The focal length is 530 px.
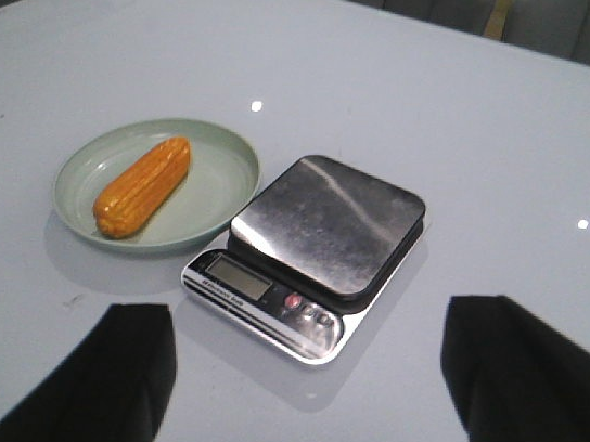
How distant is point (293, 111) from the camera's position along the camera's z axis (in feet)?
2.186

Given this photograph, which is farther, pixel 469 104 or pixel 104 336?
pixel 469 104

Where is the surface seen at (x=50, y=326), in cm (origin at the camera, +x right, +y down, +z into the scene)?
(-19.0, 8.2, 42.4)

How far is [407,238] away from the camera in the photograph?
0.452 m

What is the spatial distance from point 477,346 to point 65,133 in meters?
0.613

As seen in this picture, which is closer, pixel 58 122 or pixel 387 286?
pixel 387 286

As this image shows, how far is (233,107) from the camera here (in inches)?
26.27

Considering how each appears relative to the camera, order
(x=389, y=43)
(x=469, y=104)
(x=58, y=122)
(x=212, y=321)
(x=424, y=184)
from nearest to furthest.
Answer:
(x=212, y=321) → (x=424, y=184) → (x=58, y=122) → (x=469, y=104) → (x=389, y=43)

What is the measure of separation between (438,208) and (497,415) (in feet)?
1.528

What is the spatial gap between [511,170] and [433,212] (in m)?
0.124

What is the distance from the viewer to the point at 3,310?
1.429ft

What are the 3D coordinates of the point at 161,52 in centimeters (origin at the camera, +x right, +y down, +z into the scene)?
(-19.7, -24.8, 77.7)

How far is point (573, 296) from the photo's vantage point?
457 mm

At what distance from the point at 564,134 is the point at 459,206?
0.680 ft

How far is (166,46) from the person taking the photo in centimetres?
79.2

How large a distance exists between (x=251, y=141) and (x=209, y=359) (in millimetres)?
285

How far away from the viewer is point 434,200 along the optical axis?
21.35 inches

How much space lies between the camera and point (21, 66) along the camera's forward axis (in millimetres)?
734

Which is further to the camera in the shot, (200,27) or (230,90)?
(200,27)

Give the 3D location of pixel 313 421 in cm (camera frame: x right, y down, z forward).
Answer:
(1.3, 13.6, 37.0)

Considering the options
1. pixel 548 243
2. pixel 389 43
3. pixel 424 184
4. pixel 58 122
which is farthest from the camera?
pixel 389 43

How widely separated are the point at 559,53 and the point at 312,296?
845mm

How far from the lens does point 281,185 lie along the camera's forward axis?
49.5 centimetres
